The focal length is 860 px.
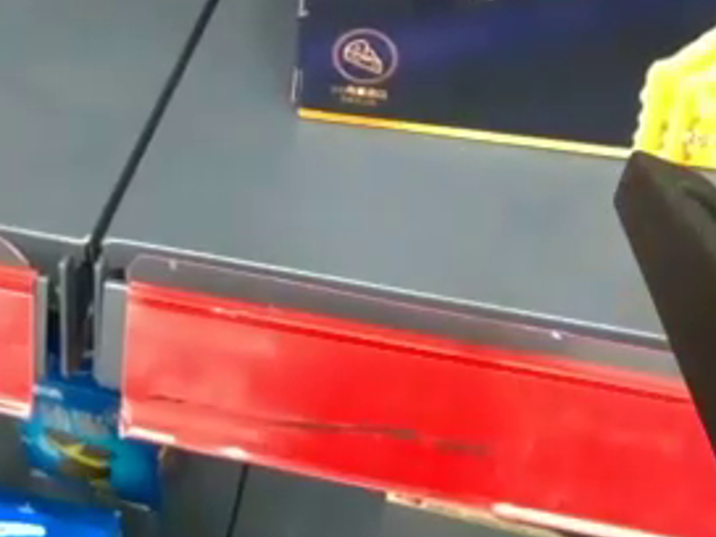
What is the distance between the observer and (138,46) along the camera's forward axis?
0.27 meters

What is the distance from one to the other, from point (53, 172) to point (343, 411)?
100mm

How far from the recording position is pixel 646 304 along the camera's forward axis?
0.697 ft

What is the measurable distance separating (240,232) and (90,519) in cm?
30.3

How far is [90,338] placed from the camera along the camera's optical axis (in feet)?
0.73

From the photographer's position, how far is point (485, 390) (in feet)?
0.67

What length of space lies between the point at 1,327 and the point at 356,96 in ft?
0.38

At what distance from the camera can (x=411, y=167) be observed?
23.9cm

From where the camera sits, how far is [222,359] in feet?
0.69

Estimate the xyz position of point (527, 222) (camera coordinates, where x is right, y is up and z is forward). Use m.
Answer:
(0.042, 0.012, 0.227)

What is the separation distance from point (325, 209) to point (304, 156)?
0.070 feet

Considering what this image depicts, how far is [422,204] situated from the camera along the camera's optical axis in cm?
22.9

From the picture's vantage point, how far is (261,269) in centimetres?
20.8

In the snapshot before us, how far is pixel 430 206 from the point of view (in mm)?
228

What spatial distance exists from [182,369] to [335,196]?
0.197ft

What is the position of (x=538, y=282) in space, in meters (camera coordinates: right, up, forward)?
(0.041, -0.003, 0.213)

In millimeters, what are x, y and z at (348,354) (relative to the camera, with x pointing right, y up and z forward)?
(-3, -20, 205)

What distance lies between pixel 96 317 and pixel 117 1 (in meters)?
0.13
